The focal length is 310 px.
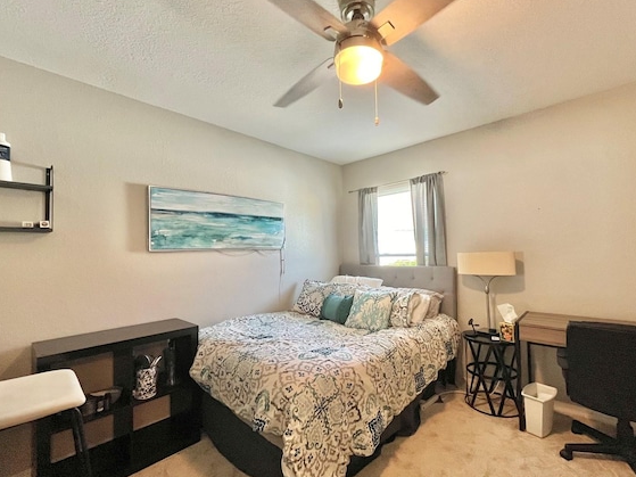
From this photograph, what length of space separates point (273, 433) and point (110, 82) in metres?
2.58

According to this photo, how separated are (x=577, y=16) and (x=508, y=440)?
2.68 meters

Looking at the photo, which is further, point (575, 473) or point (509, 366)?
point (509, 366)

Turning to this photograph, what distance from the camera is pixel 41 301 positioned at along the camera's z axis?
2.11 metres

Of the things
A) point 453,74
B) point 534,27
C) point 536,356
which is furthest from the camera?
point 536,356

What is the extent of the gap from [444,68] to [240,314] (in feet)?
9.09

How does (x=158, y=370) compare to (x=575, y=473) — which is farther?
(x=158, y=370)

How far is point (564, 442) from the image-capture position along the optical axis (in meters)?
2.05

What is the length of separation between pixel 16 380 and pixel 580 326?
9.90 ft

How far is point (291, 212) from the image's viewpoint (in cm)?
370

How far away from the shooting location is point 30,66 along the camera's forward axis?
7.00ft

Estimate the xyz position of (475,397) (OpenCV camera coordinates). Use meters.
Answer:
(1.36, 1.38, 2.57)

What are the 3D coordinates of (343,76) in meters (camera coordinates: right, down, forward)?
(0.13, -0.80, 1.52)

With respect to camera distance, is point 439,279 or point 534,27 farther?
point 439,279

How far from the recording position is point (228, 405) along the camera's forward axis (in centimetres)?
197

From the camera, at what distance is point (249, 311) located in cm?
324

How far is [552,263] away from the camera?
2560 mm

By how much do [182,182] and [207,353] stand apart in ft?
4.92

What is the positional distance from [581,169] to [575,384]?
1710 millimetres

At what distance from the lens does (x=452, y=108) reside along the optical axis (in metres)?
2.65

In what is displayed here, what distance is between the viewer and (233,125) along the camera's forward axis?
3066 millimetres

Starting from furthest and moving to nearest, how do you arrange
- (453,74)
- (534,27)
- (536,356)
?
(536,356) > (453,74) > (534,27)

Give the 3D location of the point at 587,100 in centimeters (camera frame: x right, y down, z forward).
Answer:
(222, -113, 240)
